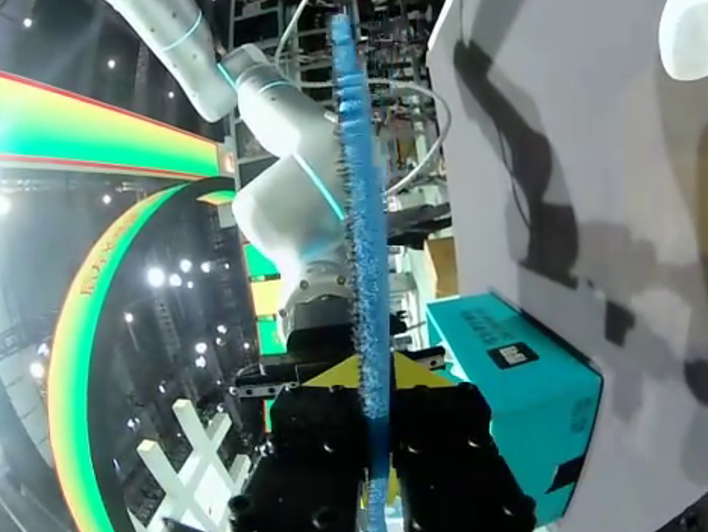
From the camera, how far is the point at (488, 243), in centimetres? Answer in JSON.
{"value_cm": 58.5}
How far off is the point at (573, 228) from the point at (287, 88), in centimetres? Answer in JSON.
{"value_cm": 43.3}
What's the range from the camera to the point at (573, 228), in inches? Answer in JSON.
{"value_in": 11.5}
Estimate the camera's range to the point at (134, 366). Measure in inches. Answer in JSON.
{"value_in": 154.5}
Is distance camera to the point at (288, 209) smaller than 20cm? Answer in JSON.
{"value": false}
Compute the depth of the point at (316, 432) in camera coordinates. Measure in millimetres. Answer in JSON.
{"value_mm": 76}
